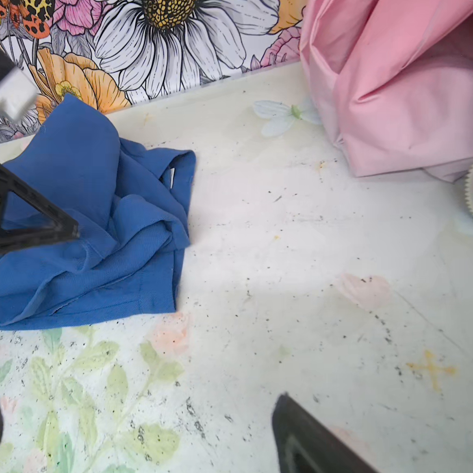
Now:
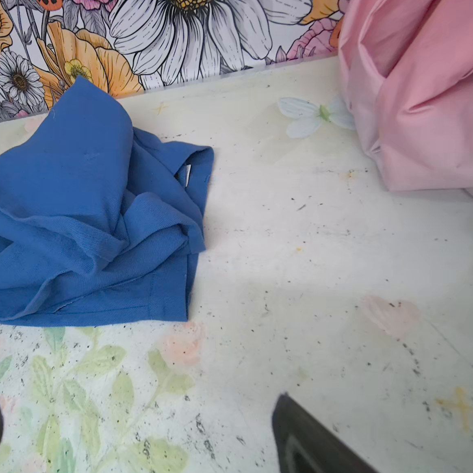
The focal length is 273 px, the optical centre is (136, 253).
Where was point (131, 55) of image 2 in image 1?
[116, 73]
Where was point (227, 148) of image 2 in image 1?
[208, 151]
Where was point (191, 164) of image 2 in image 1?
[174, 167]
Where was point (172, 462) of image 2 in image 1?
[165, 445]
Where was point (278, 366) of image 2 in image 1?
[261, 346]
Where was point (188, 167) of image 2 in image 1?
[171, 170]
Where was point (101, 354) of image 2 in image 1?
[96, 350]
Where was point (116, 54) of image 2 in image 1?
[103, 73]
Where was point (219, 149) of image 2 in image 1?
[200, 152]
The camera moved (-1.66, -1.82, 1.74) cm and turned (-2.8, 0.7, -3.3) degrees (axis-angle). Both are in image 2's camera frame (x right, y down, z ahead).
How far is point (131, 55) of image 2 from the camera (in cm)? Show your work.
In image 1: (116, 73)
Lens distortion: small, but non-square pixels can throw off triangulation
Estimated depth ≈ 52.3 cm
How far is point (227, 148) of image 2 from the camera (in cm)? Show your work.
In image 1: (208, 151)
Lens distortion: small, but non-square pixels can throw off triangulation
Estimated depth ≈ 38.2 cm
